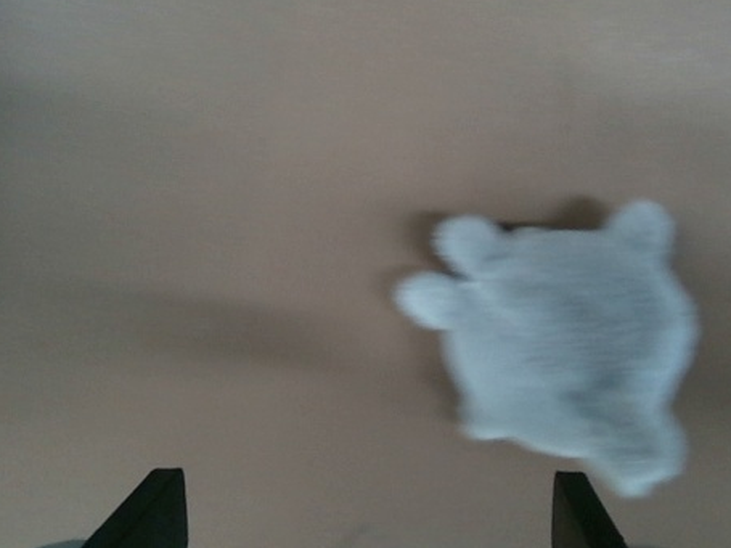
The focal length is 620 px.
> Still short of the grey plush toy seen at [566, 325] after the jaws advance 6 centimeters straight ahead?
yes
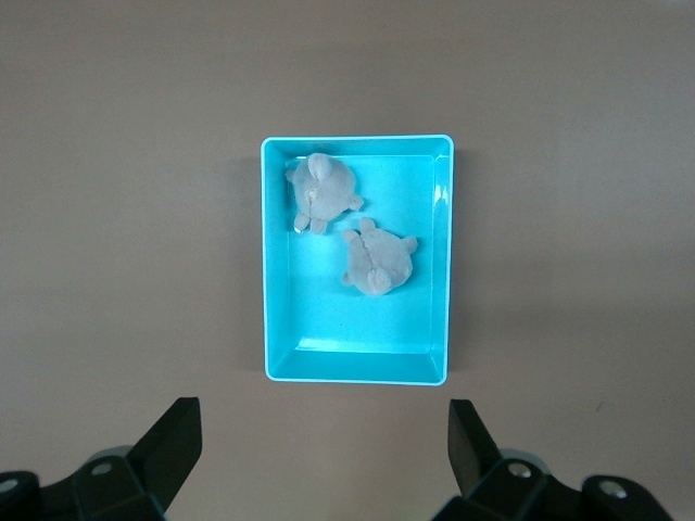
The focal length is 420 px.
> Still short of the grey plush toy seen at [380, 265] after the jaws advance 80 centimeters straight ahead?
no
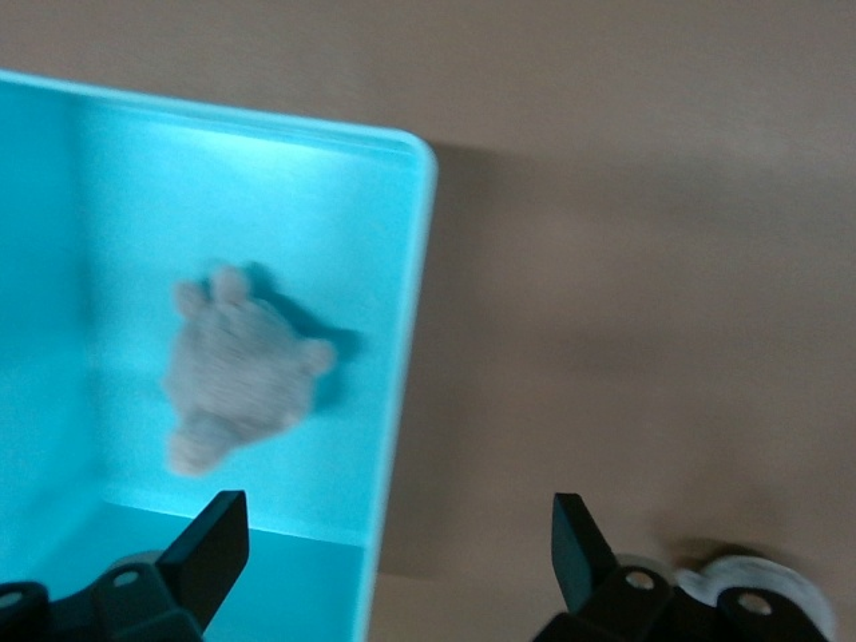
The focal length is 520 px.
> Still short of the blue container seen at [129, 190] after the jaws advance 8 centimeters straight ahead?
yes
